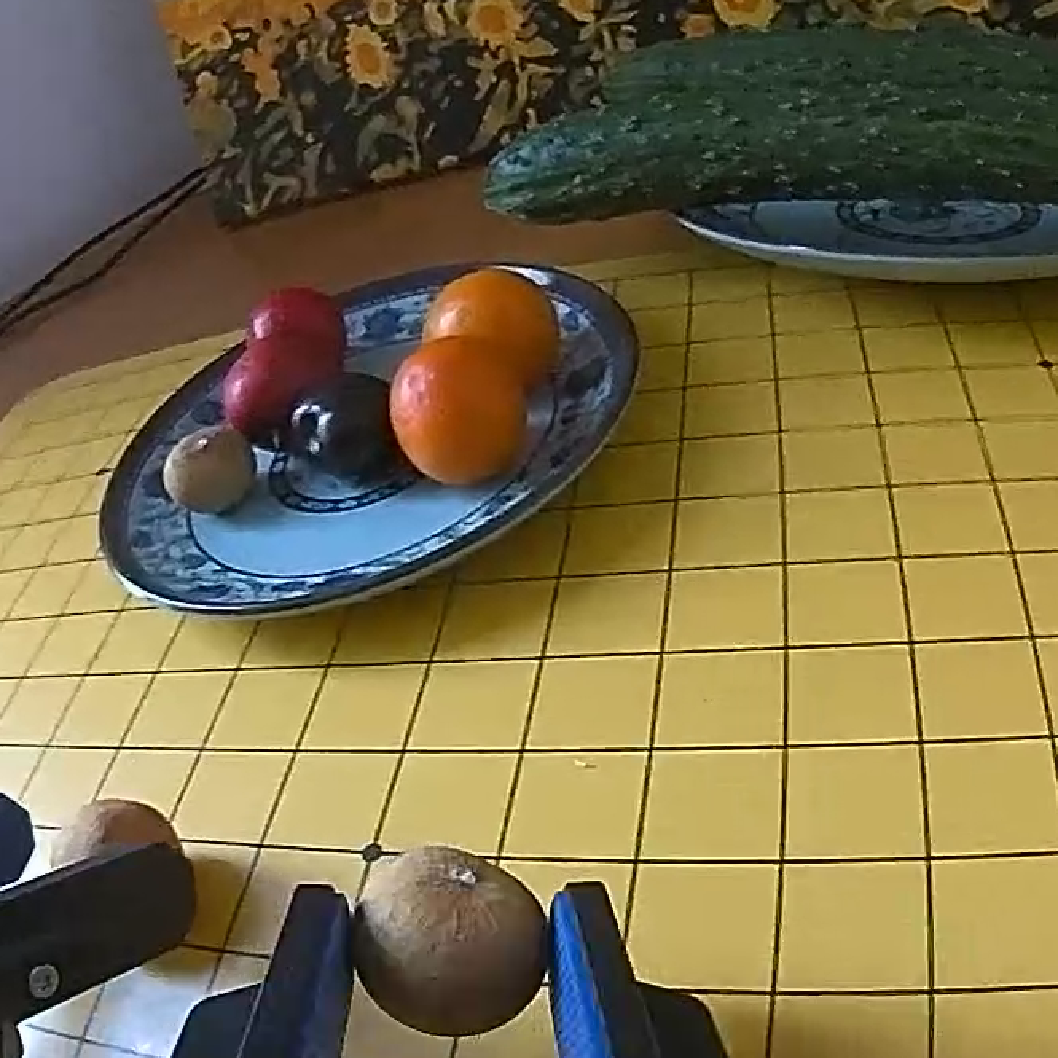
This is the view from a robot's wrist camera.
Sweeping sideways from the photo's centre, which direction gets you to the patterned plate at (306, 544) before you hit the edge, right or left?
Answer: left
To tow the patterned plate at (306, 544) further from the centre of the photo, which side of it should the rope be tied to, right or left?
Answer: left
